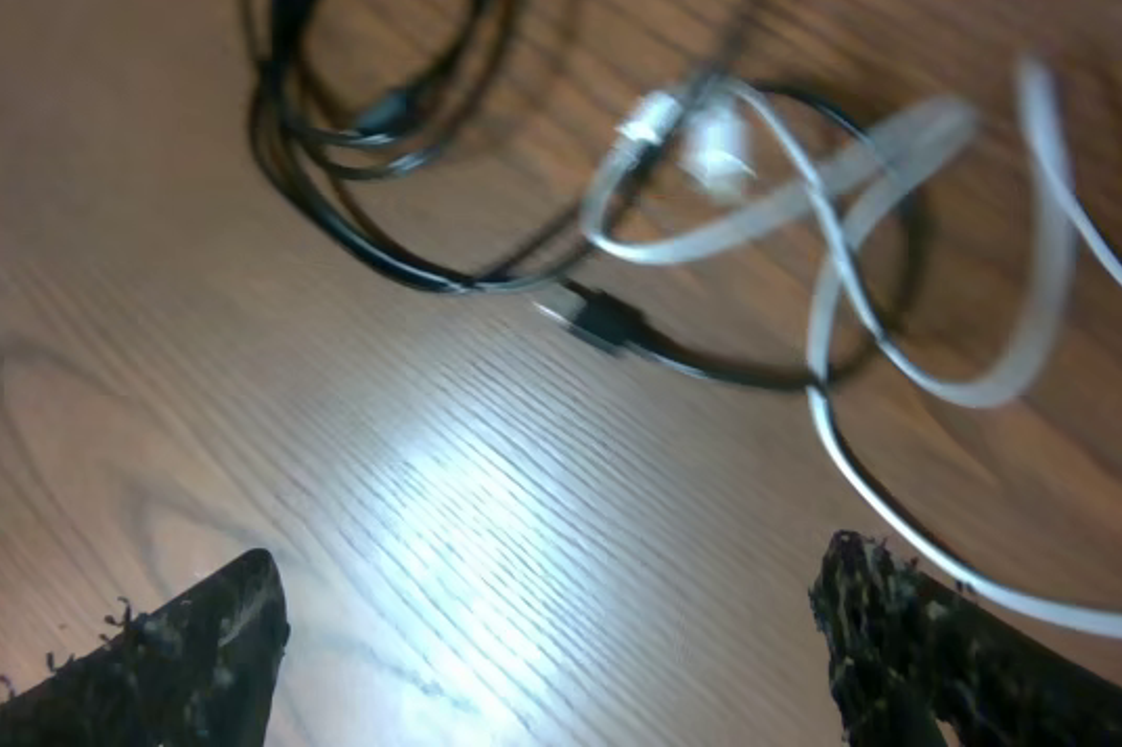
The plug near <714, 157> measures 2.1 centimeters across.
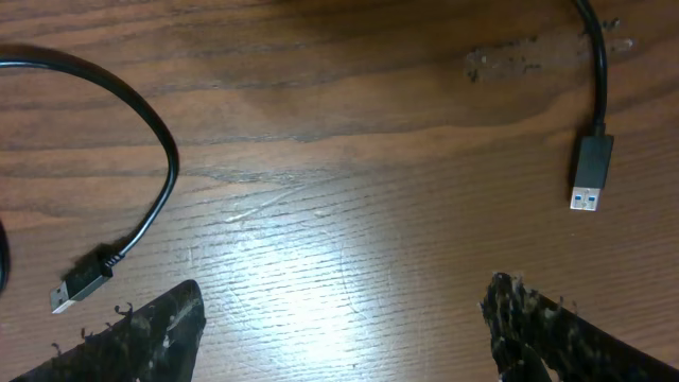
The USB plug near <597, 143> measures 1.4 centimeters across.
